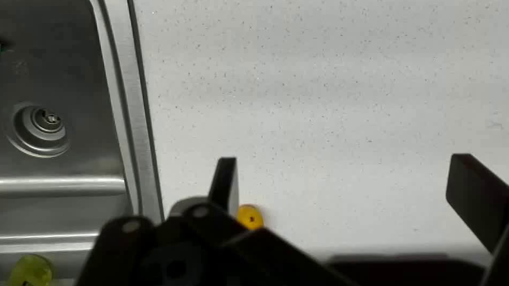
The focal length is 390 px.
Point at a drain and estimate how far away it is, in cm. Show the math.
Position in the image: (37, 133)
Edges: (31, 154), (46, 108)
Size in the image = √((46 - 31)² + (154 - 108)²) = 48 px
True size ≈ 9.1 cm
Depth = focal length · true size / size in the image = 390 · 9.1 / 48 = 73.9 cm
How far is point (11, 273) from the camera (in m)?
0.652
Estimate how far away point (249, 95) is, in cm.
54.6
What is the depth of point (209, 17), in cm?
48.8
